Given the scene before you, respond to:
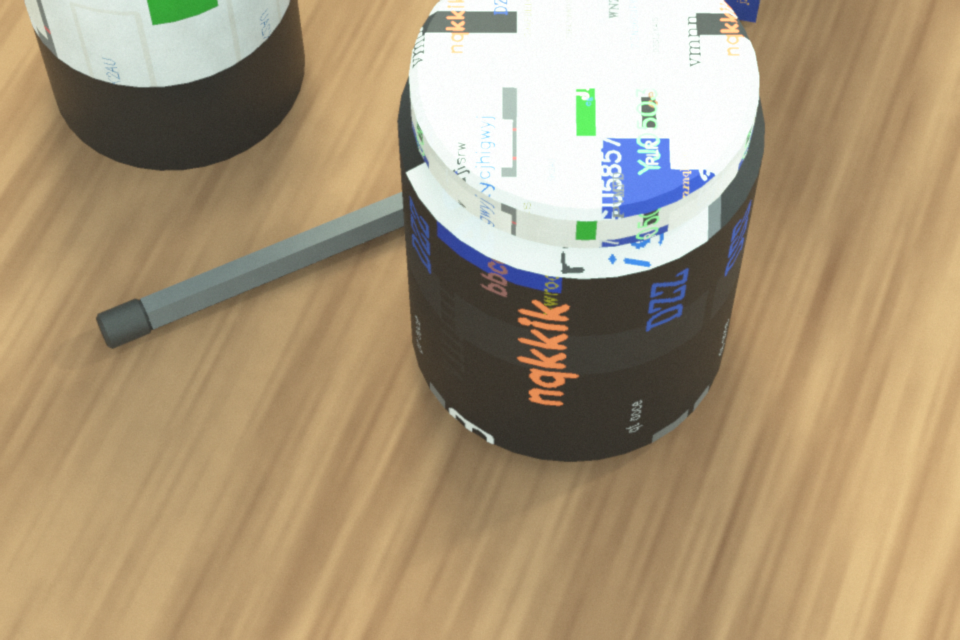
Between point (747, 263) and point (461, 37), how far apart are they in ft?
0.466

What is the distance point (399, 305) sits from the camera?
558 mm

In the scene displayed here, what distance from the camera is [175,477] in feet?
1.741

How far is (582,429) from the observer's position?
0.510 meters

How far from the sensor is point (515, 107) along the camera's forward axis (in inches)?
17.60

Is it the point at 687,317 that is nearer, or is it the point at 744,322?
the point at 687,317

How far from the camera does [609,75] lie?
1.481ft

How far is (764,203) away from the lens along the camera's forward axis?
57.5 centimetres

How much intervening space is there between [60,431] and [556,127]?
176 mm

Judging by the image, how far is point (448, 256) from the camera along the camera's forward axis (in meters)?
0.464

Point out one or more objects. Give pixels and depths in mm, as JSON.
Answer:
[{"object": "jar", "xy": [576, 213], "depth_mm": 433}]

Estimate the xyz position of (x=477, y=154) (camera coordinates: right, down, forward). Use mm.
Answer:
(-1, -37, 440)

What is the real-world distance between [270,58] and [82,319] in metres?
0.090

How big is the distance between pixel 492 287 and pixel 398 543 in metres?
0.092

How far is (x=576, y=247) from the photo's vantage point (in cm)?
44.3

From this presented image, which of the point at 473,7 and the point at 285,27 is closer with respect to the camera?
the point at 473,7

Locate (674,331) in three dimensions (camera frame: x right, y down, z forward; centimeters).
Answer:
(4.7, 0.3, 48.1)
